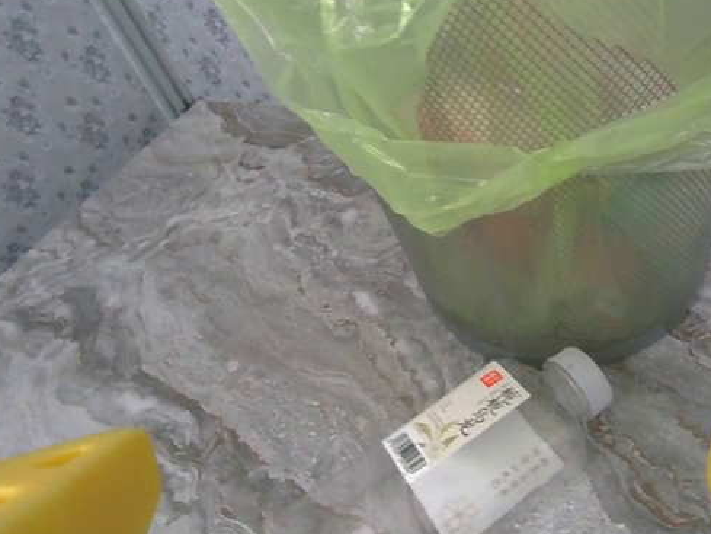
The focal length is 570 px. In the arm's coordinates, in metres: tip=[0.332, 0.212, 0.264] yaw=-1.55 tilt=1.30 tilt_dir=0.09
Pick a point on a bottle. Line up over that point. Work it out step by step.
Bottle: at (435, 498)
Spot straight below the gripper: below the image
Error right in the image: about -0.057 m
Error up in the image: about 0.099 m
Image right, in the arm's axes = (cos(yaw), sin(yaw)) = (cos(-1.55), sin(-1.55)) = (0.021, -1.000)
Image up, in the arm's axes = (-sin(yaw), cos(yaw)) = (1.000, 0.021)
Move = error right * image right + error up * image up = -0.057 * (0.021, -1.000) + 0.099 * (1.000, 0.021) = (0.098, 0.059) m
Goal = tip + move = (0.332, 0.212) + (0.098, 0.059) = (0.430, 0.271) m
Distance to move = sqrt(0.098^2 + 0.059^2) = 0.114 m
Lined up to begin with (within 0.02 m)? 0.114 >= 0.02, so no
